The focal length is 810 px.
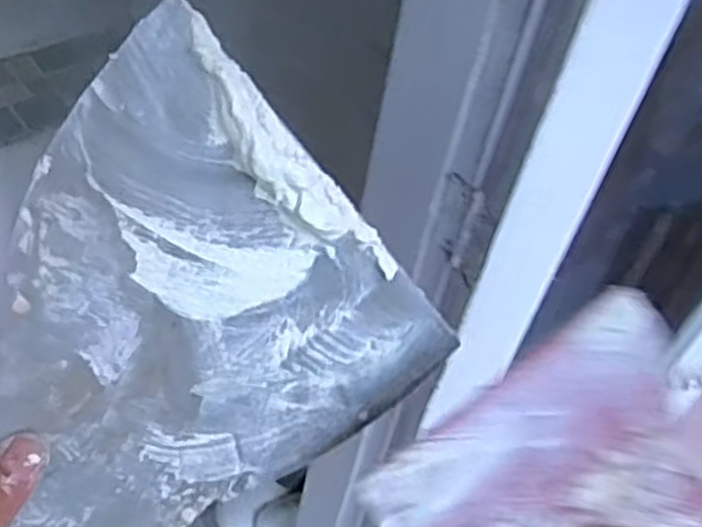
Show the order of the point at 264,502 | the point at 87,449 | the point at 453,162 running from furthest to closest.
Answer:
the point at 264,502 > the point at 453,162 > the point at 87,449

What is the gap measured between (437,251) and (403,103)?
0.418 feet

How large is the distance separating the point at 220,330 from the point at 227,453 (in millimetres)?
57

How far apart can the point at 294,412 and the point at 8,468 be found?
11.7cm

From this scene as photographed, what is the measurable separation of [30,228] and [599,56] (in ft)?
1.198

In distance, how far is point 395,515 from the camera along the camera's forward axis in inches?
12.28

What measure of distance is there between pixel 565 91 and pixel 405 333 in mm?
241

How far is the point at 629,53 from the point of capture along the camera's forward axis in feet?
1.665

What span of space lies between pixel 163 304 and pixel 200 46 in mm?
92

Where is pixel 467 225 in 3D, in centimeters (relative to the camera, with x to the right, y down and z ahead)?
(8.8, -2.8, 63.8)

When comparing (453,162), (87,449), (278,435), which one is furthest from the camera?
(453,162)

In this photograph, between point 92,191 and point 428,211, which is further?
point 428,211

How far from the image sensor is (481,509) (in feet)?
1.021

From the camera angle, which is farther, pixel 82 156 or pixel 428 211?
pixel 428 211

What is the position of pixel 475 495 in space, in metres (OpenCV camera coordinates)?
(0.047, 0.089, 0.311)

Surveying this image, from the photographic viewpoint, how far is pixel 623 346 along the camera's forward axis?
1.012 feet

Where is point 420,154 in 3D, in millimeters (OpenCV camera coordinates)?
(53, -84, 646)

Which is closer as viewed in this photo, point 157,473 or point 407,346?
point 157,473

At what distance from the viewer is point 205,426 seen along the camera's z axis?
0.320 metres

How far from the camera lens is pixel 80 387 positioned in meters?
0.288

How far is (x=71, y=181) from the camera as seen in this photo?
0.861ft

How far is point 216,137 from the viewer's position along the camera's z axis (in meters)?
0.279

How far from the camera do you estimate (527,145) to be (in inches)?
21.72
